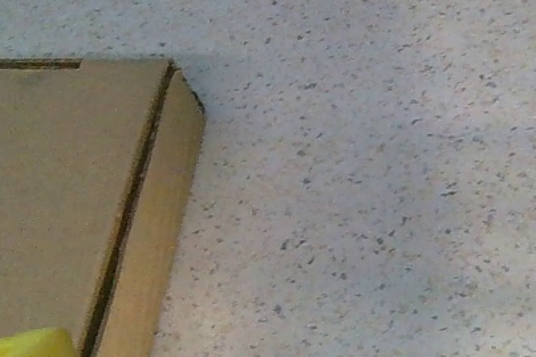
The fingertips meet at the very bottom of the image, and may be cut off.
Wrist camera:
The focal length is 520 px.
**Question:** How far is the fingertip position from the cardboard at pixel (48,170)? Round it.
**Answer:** 20cm.

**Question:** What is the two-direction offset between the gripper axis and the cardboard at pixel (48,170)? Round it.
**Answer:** Left: 13cm; down: 4cm.

